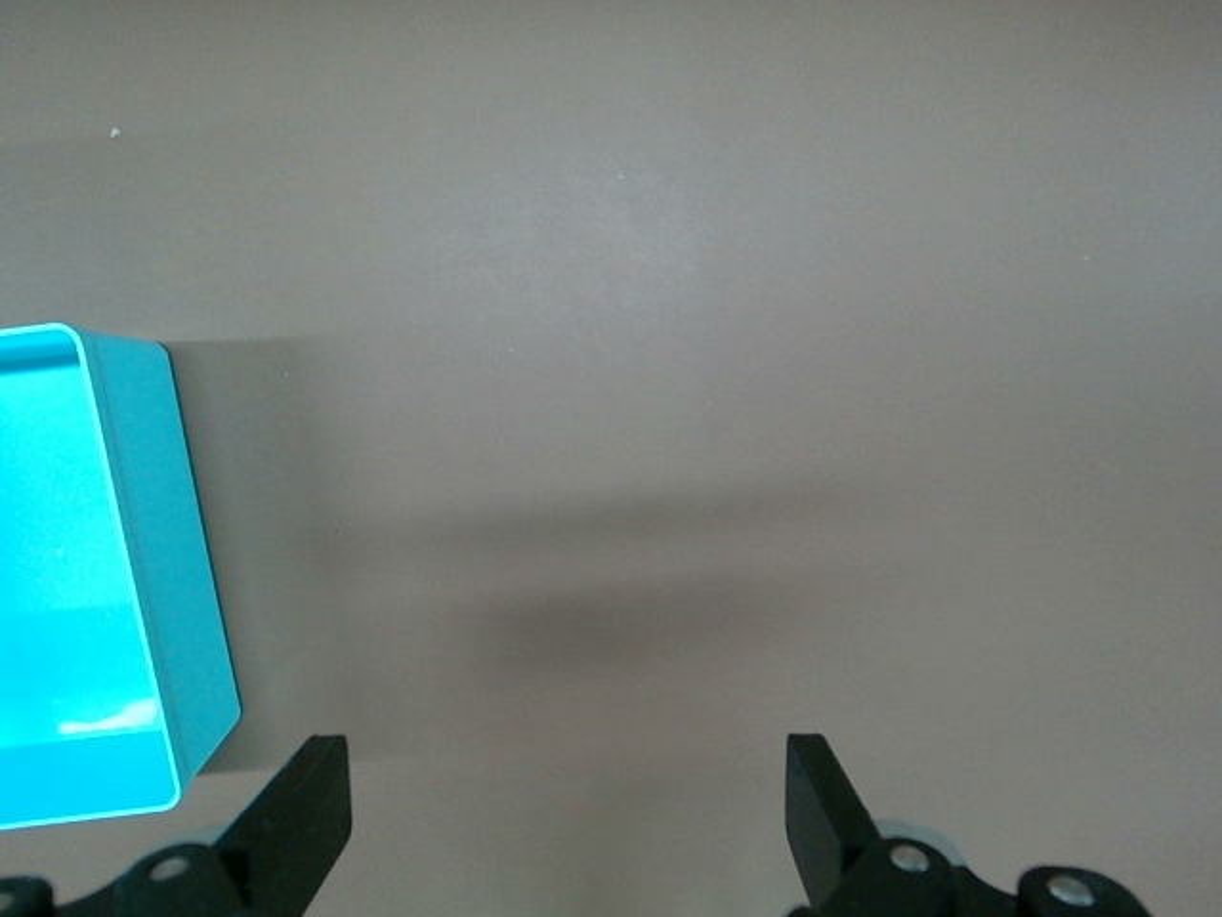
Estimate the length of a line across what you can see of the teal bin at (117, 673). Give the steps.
Actual span ~ 32.1 cm
Edge pixels: (120, 339), (120, 814)
Span in pixels = 814 - 339 = 475 px
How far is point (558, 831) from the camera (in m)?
0.60
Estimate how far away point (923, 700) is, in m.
0.58
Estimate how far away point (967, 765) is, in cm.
59.5
